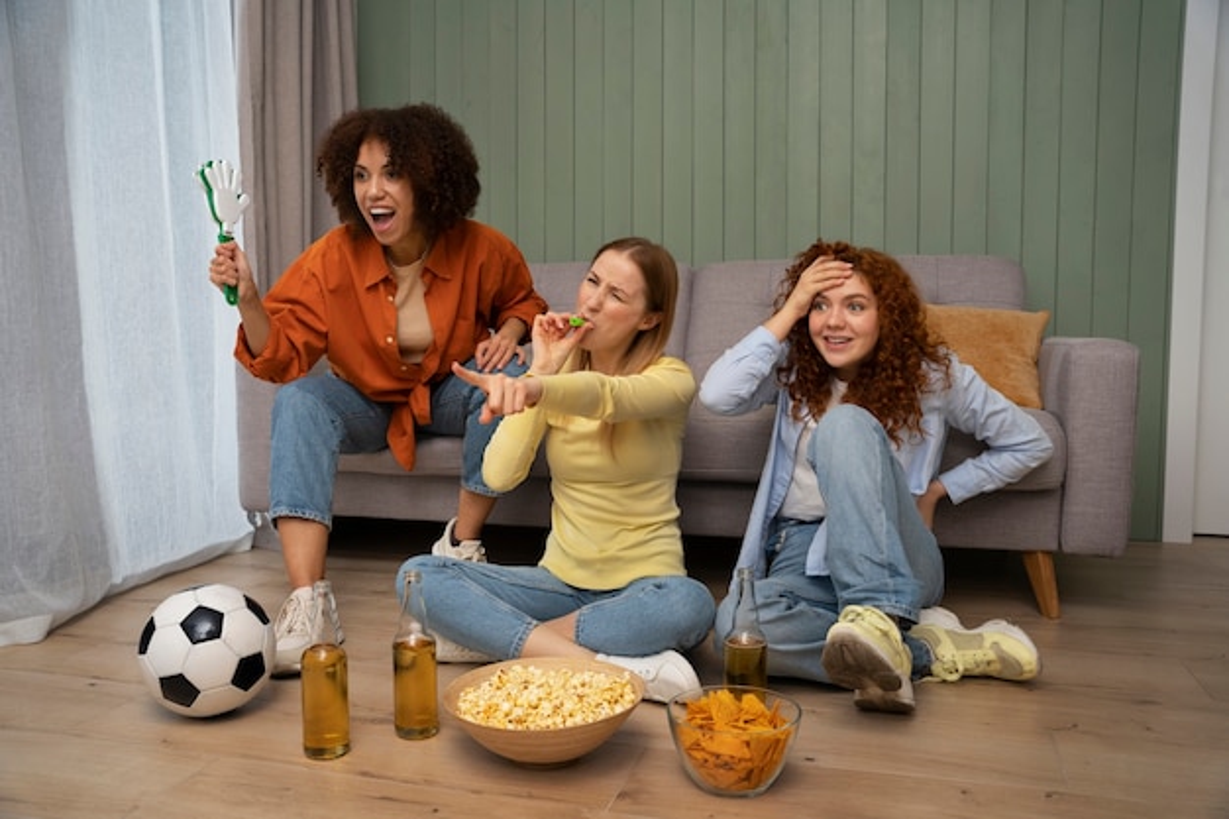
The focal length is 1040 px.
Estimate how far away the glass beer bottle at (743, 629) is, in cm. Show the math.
Edge pixels: (745, 568), (745, 686)
Physical size ≈ 17.3 cm
Size in the image = 686 − 568 = 118 px
Depth = focal length × physical size ÷ size in the image = 1040 × 17.3 ÷ 118 = 152.5 cm
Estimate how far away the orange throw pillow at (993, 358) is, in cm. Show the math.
Edge pixels: (926, 317), (1050, 317)
Physical size ≈ 29.8 cm
Size in the image = 1050 − 926 = 124 px
Depth = focal length × physical size ÷ size in the image = 1040 × 29.8 ÷ 124 = 249.9 cm
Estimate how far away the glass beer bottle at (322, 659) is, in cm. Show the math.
Edge pixels: (322, 581), (329, 759)
Physical size ≈ 25.0 cm
Size in the image = √((329 − 322)² + (759 − 581)²) = 178 px
Depth = focal length × physical size ÷ size in the image = 1040 × 25.0 ÷ 178 = 146.1 cm
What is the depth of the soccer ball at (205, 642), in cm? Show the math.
Edge pixels: (137, 650), (274, 650)
Physical size ≈ 20.5 cm
Size in the image = 274 − 137 = 137 px
Depth = focal length × physical size ÷ size in the image = 1040 × 20.5 ÷ 137 = 155.6 cm
